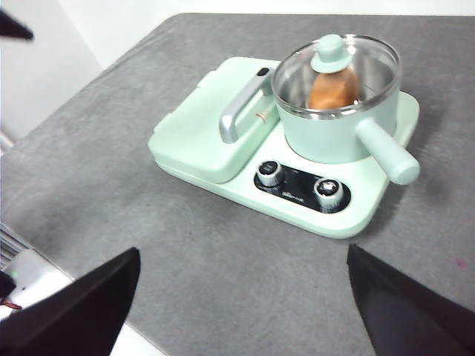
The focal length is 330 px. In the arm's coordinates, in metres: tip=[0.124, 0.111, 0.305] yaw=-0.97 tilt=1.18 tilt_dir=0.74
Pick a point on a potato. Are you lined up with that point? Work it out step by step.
Potato: at (333, 90)
Where the gripper would land if lowered straight down: below the picture
Gap right in the picture ≈ 0.071 m
Gap up in the picture ≈ 0.304 m
Picture right, in the arm's axes = (cos(yaw), sin(yaw)) = (cos(-0.97), sin(-0.97)) = (0.565, -0.825)
Picture up, in the arm's axes = (-sin(yaw), cos(yaw)) = (0.825, 0.565)
Move = gap right * picture right + gap up * picture up = 0.071 * (0.565, -0.825) + 0.304 * (0.825, 0.565) = (0.291, 0.113) m
Goal = tip + move = (0.124, 0.111) + (0.291, 0.113) = (0.415, 0.224) m
Length of the move = sqrt(0.291^2 + 0.113^2) = 0.312 m
Lined up (within 0.02 m)? 0.312 >= 0.02, so no
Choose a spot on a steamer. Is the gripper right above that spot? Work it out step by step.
Steamer: at (327, 138)
Where the gripper would land if lowered straight down: below the picture
Gap right in the picture ≈ 0.052 m
Gap up in the picture ≈ 0.256 m
Picture right, in the arm's axes = (cos(yaw), sin(yaw)) = (cos(-0.97), sin(-0.97)) = (0.565, -0.825)
Picture up, in the arm's axes = (-sin(yaw), cos(yaw)) = (0.825, 0.565)
Move = gap right * picture right + gap up * picture up = 0.052 * (0.565, -0.825) + 0.256 * (0.825, 0.565) = (0.241, 0.102) m
Goal = tip + move = (0.124, 0.111) + (0.241, 0.102) = (0.365, 0.213) m
Length of the move = sqrt(0.241^2 + 0.102^2) = 0.262 m
Lined up (within 0.02 m)? 0.262 >= 0.02, so no
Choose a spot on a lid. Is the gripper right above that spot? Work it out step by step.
Lid: at (371, 66)
Where the gripper would land if lowered straight down: below the picture
Gap right in the picture ≈ 0.127 m
Gap up in the picture ≈ 0.345 m
Picture right, in the arm's axes = (cos(yaw), sin(yaw)) = (cos(-0.97), sin(-0.97)) = (0.565, -0.825)
Picture up, in the arm's axes = (-sin(yaw), cos(yaw)) = (0.825, 0.565)
Move = gap right * picture right + gap up * picture up = 0.127 * (0.565, -0.825) + 0.345 * (0.825, 0.565) = (0.356, 0.090) m
Goal = tip + move = (0.124, 0.111) + (0.356, 0.090) = (0.480, 0.201) m
Length of the move = sqrt(0.356^2 + 0.090^2) = 0.367 m
Lined up (within 0.02 m)? 0.367 >= 0.02, so no
